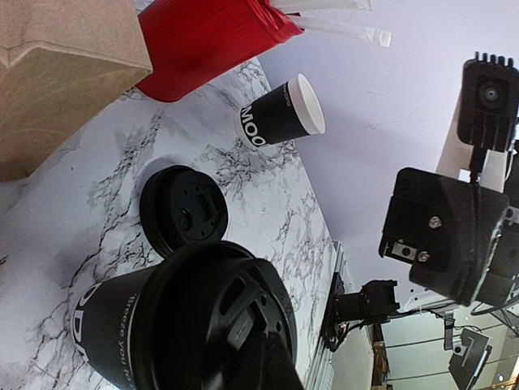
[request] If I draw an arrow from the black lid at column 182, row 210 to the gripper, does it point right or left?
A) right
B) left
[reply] A)
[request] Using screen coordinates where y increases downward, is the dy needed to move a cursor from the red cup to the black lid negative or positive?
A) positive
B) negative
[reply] A)
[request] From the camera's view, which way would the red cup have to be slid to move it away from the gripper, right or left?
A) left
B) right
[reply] A)
